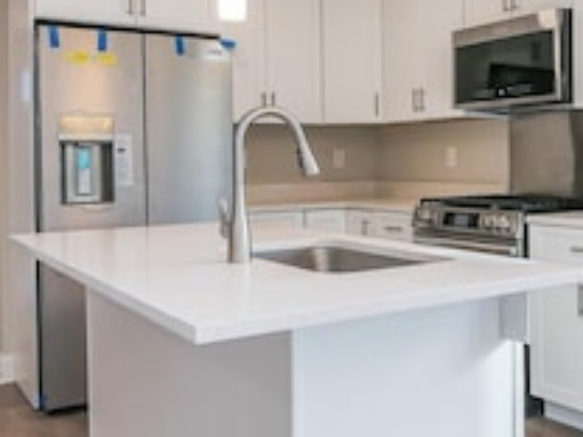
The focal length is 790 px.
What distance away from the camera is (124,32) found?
4024 mm

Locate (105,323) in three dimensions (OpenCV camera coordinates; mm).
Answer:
(-611, 353, 2862)

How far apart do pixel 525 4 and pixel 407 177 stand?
1.73m

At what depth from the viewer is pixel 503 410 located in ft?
6.20

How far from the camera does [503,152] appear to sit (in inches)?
172

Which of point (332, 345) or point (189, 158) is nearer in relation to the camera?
point (332, 345)

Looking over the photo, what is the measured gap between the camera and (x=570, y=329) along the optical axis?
10.5 ft

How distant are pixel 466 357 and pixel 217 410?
607mm

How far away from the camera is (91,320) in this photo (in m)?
3.02

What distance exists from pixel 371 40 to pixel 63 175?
6.56ft

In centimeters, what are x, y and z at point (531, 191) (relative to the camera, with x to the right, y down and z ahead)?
(128, -14, 405)

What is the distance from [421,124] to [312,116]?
2.40 ft

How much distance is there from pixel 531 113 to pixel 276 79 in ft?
5.07

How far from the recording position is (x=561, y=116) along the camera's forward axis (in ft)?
12.6

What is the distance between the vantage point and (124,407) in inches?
106

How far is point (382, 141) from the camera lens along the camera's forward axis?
541cm

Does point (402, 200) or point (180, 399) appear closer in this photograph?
point (180, 399)

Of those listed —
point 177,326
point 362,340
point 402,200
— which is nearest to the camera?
point 177,326

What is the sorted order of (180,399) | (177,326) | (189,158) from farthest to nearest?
1. (189,158)
2. (180,399)
3. (177,326)

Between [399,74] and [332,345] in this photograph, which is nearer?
[332,345]

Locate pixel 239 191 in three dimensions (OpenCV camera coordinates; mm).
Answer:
(-125, -74, 2169)

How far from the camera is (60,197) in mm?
3917

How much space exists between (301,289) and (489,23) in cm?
272
